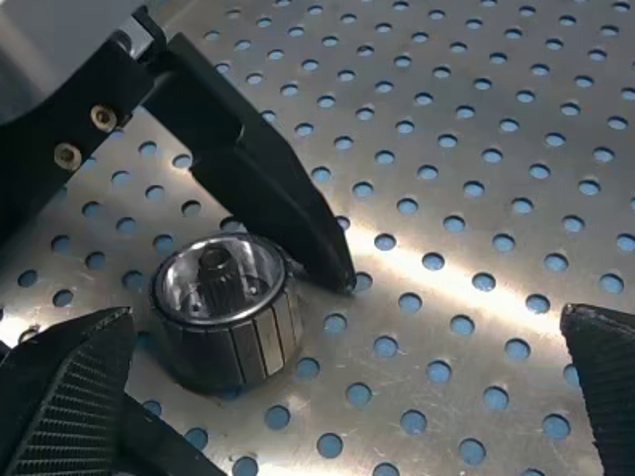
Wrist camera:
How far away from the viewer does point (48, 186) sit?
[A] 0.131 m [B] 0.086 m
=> [A]
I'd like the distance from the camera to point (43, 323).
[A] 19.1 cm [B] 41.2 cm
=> [A]
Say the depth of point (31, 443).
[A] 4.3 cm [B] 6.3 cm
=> [B]
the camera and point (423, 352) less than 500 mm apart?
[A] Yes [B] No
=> [A]
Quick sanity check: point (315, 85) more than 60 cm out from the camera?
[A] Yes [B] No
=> [B]
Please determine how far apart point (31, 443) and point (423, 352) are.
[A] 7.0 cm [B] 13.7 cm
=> [B]
